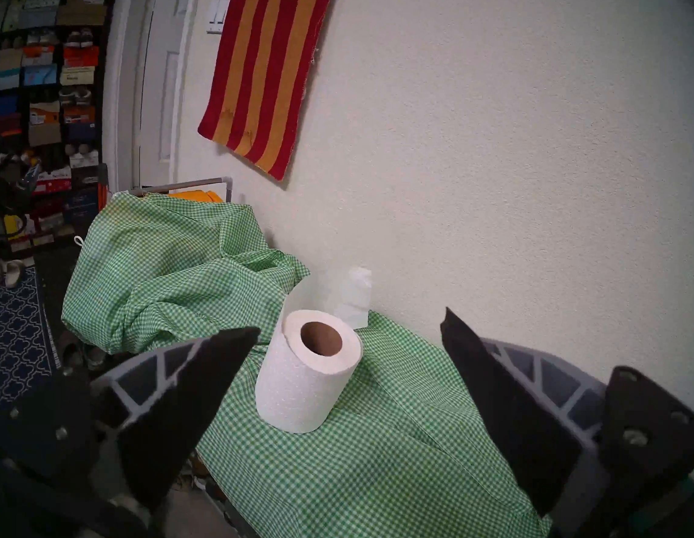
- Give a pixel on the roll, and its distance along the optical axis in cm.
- column 301, row 388, 27 centimetres
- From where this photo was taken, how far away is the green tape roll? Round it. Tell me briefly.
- I don't see a green tape roll.
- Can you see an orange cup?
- No
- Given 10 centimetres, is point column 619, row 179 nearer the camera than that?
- No
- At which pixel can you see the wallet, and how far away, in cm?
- I can't spot any wallet.
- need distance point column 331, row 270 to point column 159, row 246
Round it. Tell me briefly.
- The real-world distance between point column 331, row 270 and point column 159, row 246 is approximately 30 centimetres.
